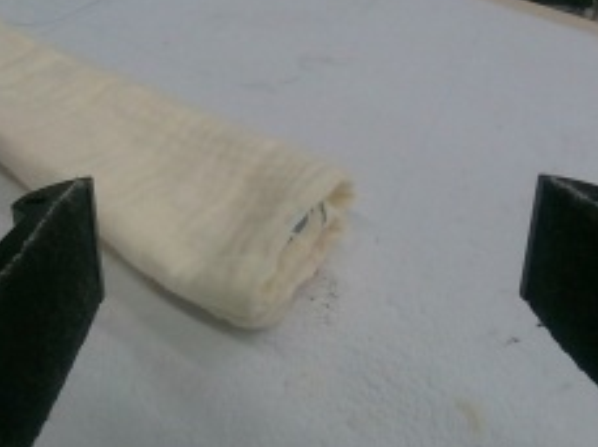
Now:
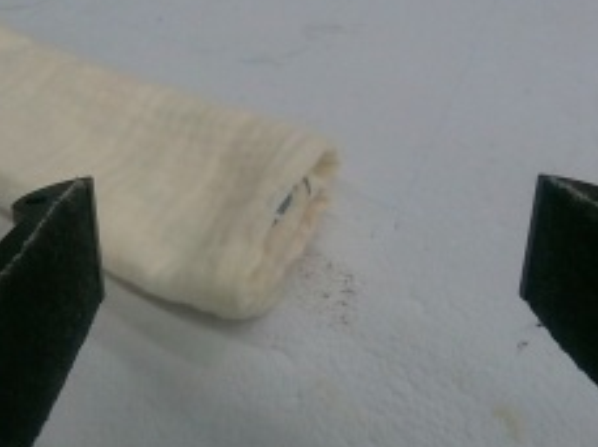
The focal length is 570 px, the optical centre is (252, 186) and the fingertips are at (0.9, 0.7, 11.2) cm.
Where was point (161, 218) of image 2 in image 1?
[186, 225]
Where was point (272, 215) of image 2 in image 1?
[288, 233]
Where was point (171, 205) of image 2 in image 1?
[196, 214]
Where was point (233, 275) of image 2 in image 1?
[248, 283]
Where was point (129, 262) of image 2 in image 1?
[154, 261]
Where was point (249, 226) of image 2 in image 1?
[267, 240]
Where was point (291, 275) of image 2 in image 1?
[300, 294]
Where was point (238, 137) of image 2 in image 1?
[264, 161]
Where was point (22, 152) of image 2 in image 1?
[67, 152]
